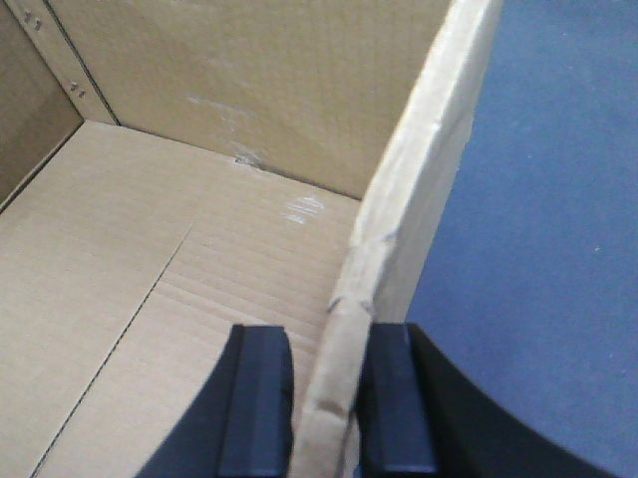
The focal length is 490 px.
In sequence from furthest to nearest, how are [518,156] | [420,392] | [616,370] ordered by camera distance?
[518,156] > [616,370] > [420,392]

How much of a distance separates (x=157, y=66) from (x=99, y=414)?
0.704ft

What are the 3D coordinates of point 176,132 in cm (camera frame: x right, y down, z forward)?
(-10.7, -6.9, 37.8)

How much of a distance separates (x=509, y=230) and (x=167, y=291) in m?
0.341

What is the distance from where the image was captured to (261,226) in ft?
1.108

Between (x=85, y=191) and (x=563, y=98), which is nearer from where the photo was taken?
(x=85, y=191)

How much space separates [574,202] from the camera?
51.3 cm

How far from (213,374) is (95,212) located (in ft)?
0.994

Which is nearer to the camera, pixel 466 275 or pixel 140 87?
pixel 140 87

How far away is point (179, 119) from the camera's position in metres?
0.361

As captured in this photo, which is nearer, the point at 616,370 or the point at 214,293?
the point at 214,293

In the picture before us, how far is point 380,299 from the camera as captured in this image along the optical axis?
10.1 centimetres

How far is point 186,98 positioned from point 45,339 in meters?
0.178

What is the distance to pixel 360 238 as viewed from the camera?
0.099 metres

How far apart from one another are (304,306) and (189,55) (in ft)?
0.550

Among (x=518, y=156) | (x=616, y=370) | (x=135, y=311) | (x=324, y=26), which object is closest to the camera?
(x=324, y=26)

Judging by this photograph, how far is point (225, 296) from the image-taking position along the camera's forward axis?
311mm

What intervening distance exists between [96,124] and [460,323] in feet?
1.157

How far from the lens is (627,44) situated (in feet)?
2.179

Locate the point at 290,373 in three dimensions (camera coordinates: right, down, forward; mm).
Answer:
(-5, 29, 94)

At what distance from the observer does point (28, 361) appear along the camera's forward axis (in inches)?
11.68

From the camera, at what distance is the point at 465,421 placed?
0.071 m

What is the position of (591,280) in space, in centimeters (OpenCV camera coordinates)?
(25.7, 5.4, 46.3)
